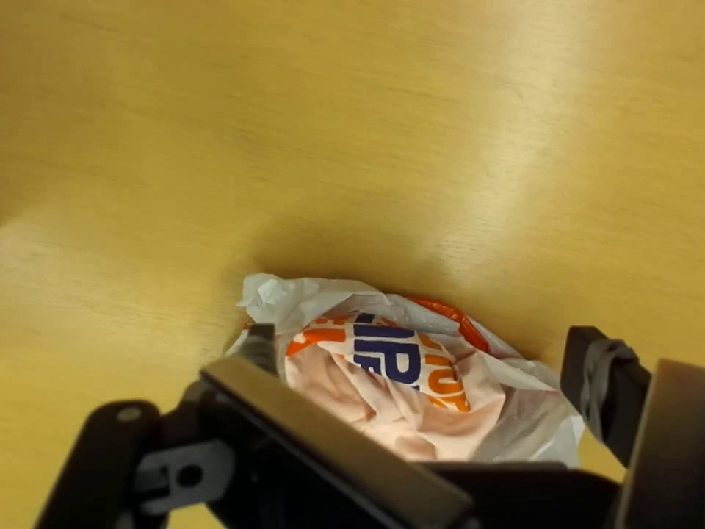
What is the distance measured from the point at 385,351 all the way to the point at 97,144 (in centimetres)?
29.6

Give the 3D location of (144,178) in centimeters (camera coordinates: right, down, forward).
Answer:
(-18.1, -7.5, 45.9)

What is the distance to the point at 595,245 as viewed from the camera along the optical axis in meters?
0.492

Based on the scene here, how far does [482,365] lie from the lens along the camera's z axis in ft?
1.459

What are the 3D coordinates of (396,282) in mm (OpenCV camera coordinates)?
(41, 17, 506)

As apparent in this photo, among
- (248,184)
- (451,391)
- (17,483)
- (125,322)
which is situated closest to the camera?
(451,391)

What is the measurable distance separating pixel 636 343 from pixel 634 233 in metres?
0.120

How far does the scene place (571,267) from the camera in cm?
50.1

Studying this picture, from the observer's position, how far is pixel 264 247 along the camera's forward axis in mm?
490

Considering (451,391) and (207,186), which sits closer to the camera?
(451,391)

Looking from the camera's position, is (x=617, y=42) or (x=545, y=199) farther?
(x=545, y=199)

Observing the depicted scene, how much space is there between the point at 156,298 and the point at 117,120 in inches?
6.72

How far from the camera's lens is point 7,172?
1.491 feet

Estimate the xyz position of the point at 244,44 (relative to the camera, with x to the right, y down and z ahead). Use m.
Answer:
(-0.084, -0.170, 0.413)

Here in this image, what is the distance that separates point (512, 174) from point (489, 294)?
0.378 feet

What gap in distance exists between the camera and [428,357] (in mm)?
417

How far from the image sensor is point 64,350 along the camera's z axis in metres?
0.538

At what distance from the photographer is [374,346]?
0.412 meters

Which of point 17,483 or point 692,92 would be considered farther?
point 17,483

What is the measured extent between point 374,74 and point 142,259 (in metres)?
0.267

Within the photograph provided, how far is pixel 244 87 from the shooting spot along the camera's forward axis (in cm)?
42.7

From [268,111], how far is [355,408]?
0.814ft

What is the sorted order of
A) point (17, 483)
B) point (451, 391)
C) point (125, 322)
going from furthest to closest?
point (17, 483) > point (125, 322) > point (451, 391)
